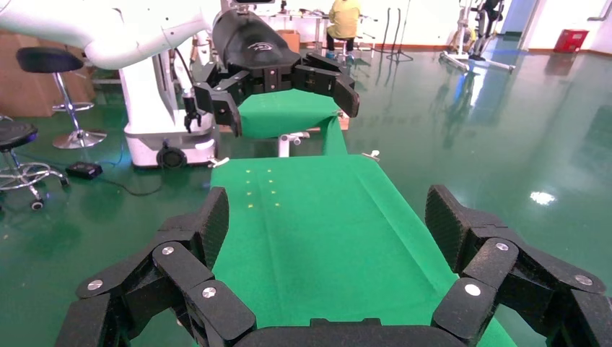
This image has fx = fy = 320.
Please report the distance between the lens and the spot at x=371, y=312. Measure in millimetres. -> 593 mm
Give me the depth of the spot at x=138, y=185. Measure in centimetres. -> 175.4 cm
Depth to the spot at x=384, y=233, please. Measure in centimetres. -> 77.3 cm
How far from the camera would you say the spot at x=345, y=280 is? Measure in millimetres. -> 654 mm
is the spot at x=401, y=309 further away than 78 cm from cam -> No
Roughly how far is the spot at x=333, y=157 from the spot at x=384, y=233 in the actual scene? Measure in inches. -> 15.1 in
